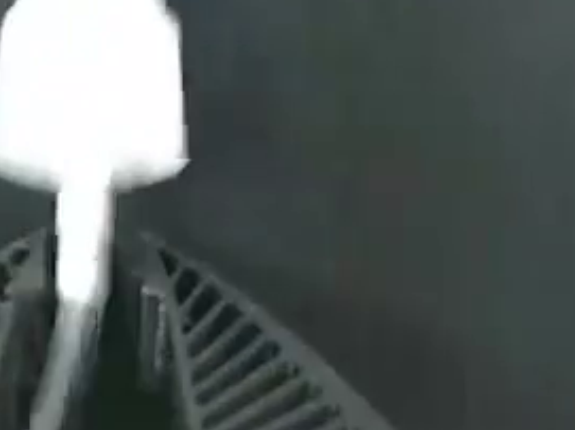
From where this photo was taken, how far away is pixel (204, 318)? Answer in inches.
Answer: 4
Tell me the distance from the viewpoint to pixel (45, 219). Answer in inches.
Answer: 5
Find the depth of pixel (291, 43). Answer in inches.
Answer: 6
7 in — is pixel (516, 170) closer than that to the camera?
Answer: yes
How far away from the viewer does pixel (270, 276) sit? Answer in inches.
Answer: 6
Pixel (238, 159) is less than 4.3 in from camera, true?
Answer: no
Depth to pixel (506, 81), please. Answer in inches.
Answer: 6
